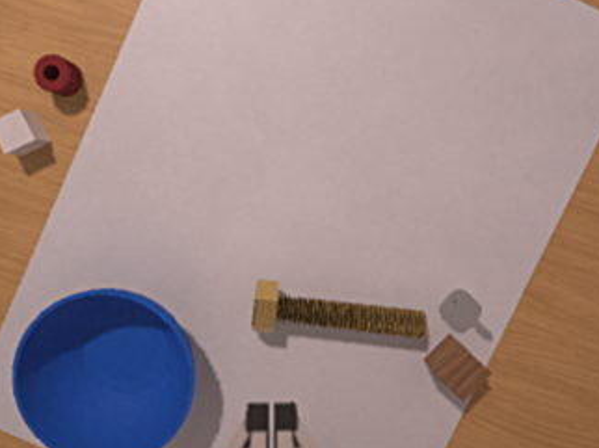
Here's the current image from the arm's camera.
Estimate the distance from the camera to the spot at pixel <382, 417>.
It's 34.4 cm away.
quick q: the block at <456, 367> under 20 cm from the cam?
no
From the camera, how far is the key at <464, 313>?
The key at <464, 313> sits about 33.4 cm away.
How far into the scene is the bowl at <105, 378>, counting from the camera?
Maybe 32.7 cm.
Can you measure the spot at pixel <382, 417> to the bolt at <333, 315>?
I get 9.4 cm.
